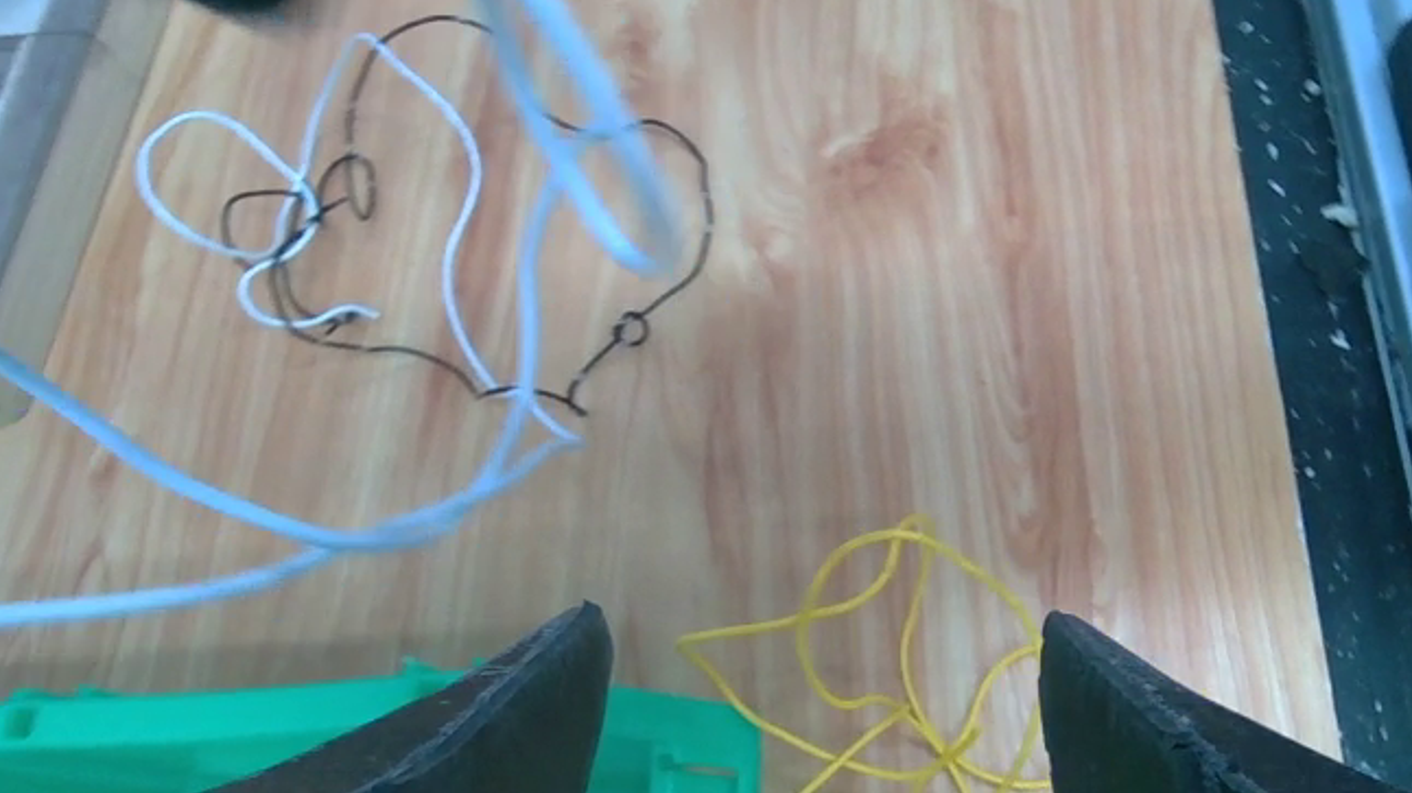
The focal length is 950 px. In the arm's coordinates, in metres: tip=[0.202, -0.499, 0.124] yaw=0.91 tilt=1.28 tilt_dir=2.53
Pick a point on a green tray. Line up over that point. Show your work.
Green tray: at (38, 763)
Going straight down, the gripper lands at: (888, 743)
Error right in the image ≈ -0.174 m
Error up in the image ≈ -0.014 m
Image right, in the arm's axes = (cos(yaw), sin(yaw)) = (cos(0.91), sin(0.91)) = (0.614, 0.790)
Image up, in the arm's axes = (-sin(yaw), cos(yaw)) = (-0.790, 0.614)
Move = error right * image right + error up * image up = -0.174 * (0.614, 0.790) + (-0.014) * (-0.790, 0.614) = (-0.096, -0.146) m
New position = tip + move = (0.202, -0.499) + (-0.096, -0.146) = (0.106, -0.645) m
Distance to move = sqrt((-0.096)^2 + (-0.146)^2) = 0.175 m
Already lined up (within 0.02 m)? 0.175 >= 0.02, so no
